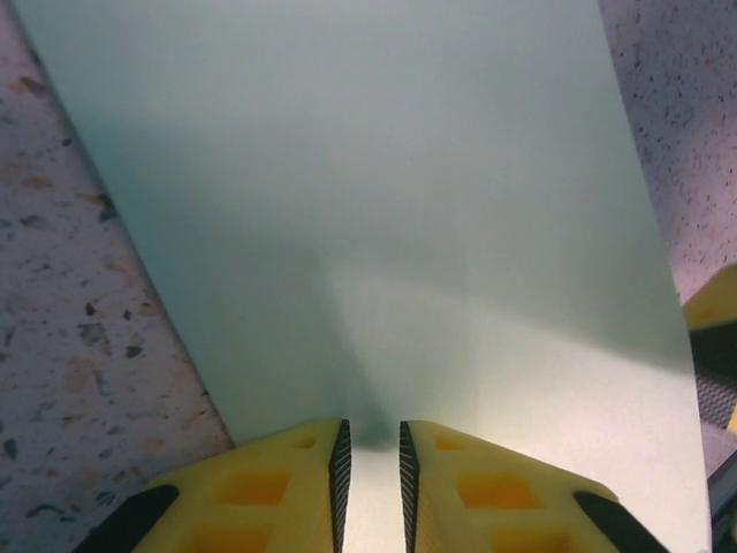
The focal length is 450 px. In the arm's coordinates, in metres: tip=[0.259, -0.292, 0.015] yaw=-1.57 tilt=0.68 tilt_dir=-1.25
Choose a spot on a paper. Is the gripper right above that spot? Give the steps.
Paper: pixel (382, 202)
Where the gripper would land: (363, 431)
Error right in the image ≈ 0.006 m
Error up in the image ≈ 0.048 m
Image right, in the arm's axes = (cos(yaw), sin(yaw)) = (cos(-1.57), sin(-1.57)) = (0.001, -1.000)
Image up, in the arm's axes = (-sin(yaw), cos(yaw)) = (1.000, 0.001)
Move = error right × image right + error up × image up = 0.006 × (0.001, -1.000) + 0.048 × (1.000, 0.001) = (0.048, -0.006) m
Goal = tip + move = (0.259, -0.292) + (0.048, -0.006) = (0.307, -0.298) m
Distance to move = √(0.048² + (-0.006)²) = 0.048 m
Lined up (within 0.02 m)? 0.048 ≥ 0.02, so no
